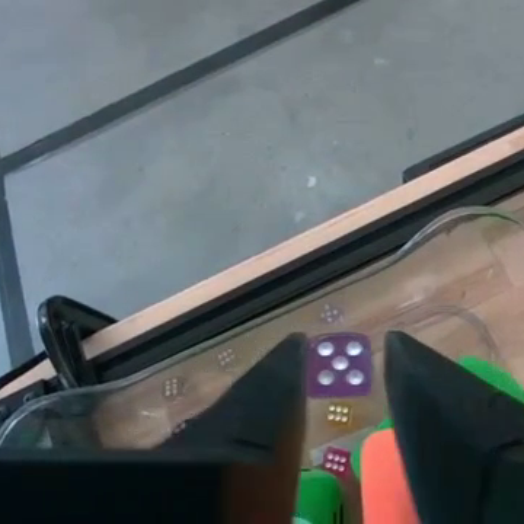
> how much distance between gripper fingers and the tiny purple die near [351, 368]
Approx. 8mm
